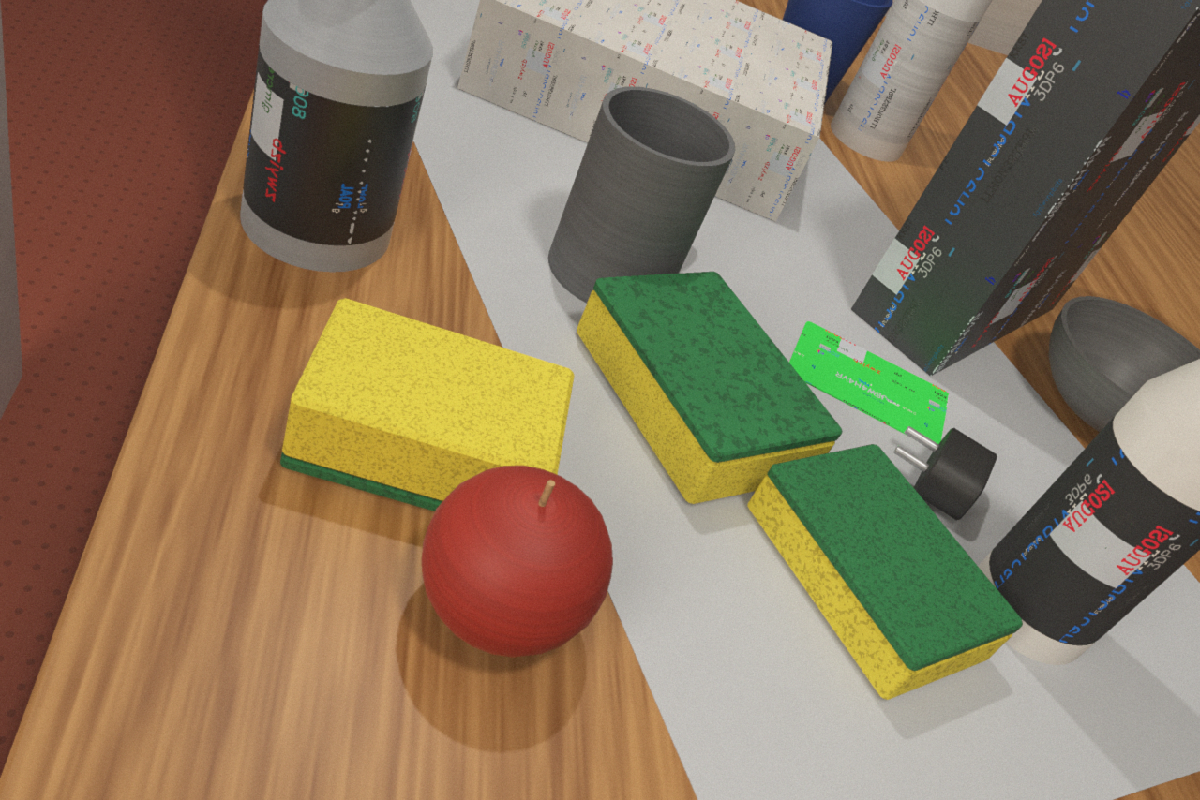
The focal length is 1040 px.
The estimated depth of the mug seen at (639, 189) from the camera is 47.2 cm.
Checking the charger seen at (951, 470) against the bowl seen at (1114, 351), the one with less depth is the charger.
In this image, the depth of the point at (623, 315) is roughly 46.3 cm.
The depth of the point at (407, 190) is 53.8 cm.
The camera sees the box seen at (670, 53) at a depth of 61.6 cm.
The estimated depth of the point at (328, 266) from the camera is 47.0 cm.
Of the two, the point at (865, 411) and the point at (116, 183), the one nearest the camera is the point at (865, 411).
